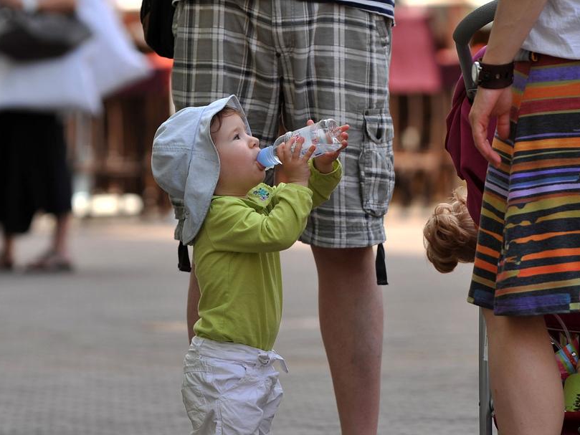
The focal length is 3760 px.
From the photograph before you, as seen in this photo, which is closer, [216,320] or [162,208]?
[216,320]

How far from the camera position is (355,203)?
7.57m

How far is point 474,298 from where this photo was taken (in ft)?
21.9

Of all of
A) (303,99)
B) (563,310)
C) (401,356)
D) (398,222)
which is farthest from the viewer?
(398,222)

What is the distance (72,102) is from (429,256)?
12.6 m

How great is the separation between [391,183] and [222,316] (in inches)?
35.2

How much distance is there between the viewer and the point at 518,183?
6.41 meters

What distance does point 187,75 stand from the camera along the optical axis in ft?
25.1

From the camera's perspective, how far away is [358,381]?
7830 millimetres

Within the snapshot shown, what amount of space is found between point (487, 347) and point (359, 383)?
1.12 m

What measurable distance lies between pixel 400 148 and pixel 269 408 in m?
22.3

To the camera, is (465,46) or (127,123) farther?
(127,123)

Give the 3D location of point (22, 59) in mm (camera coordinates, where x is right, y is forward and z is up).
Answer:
(-1394, 19607, 826)

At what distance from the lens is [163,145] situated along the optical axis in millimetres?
6961

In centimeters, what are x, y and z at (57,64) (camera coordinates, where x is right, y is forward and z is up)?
(-123, 1989, 81)

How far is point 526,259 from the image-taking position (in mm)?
6364

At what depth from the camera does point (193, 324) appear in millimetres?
7427

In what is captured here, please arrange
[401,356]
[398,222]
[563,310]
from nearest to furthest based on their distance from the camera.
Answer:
[563,310] < [401,356] < [398,222]

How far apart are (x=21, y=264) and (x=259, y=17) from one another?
14465 mm

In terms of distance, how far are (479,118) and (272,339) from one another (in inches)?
30.5

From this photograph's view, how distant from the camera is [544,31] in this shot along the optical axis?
642cm

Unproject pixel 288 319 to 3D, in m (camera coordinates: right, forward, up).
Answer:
(-0.01, 15.20, -0.41)

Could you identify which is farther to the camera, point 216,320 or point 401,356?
point 401,356
